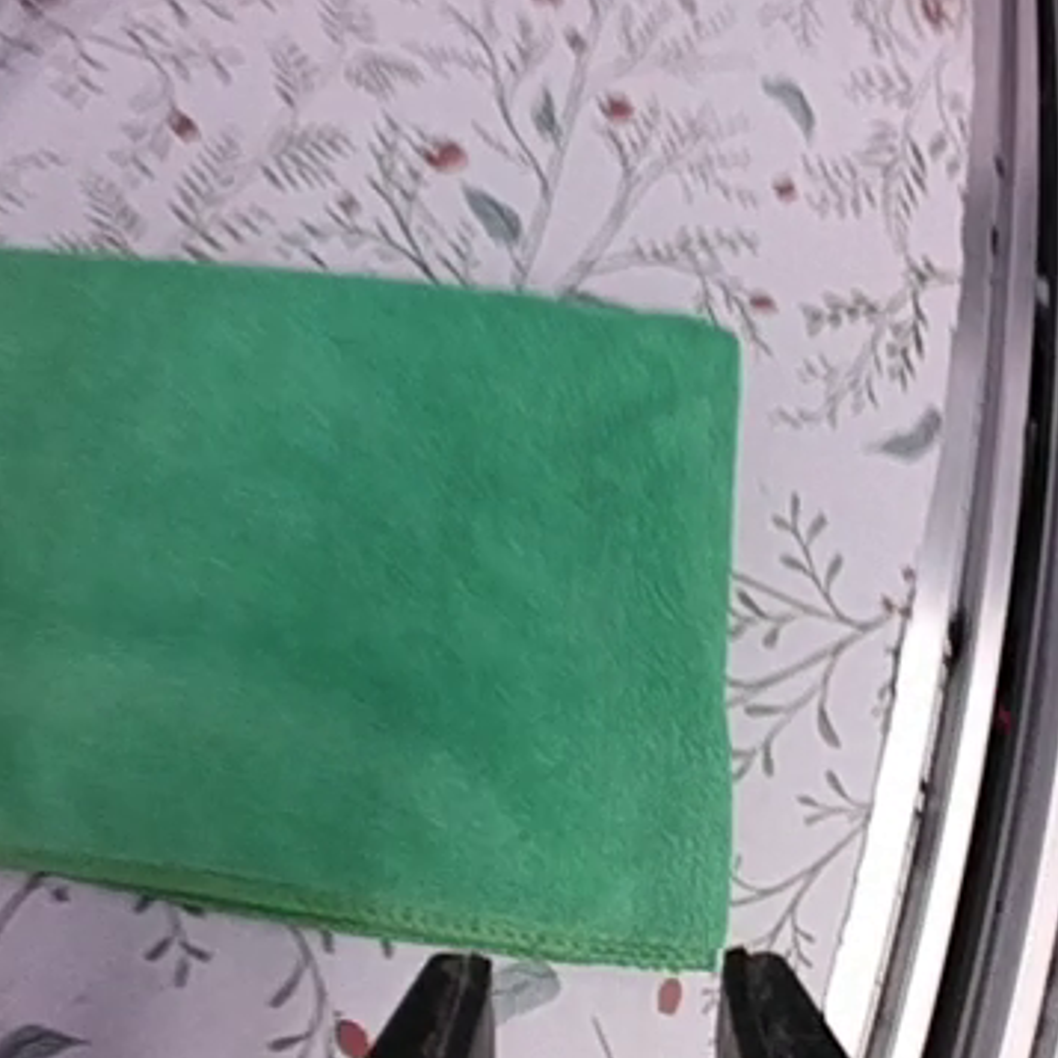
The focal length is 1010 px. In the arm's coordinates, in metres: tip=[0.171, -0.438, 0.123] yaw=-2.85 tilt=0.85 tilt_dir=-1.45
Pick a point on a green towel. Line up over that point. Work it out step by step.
Green towel: at (280, 594)
Going straight down, the gripper lands at: (510, 932)
Error right in the image: about -0.052 m
Error up in the image: about 0.071 m
Image right, in the arm's axes = (cos(yaw), sin(yaw)) = (cos(-2.85), sin(-2.85)) = (-0.958, -0.287)
Image up, in the arm's axes = (-sin(yaw), cos(yaw)) = (0.287, -0.958)
Move = error right * image right + error up * image up = -0.052 * (-0.958, -0.287) + 0.071 * (0.287, -0.958) = (0.070, -0.053) m
Goal = tip + move = (0.171, -0.438) + (0.070, -0.053) = (0.241, -0.491) m
Length of the move = sqrt(0.070^2 + (-0.053)^2) = 0.088 m
Already lined up (within 0.02 m)? 0.088 >= 0.02, so no
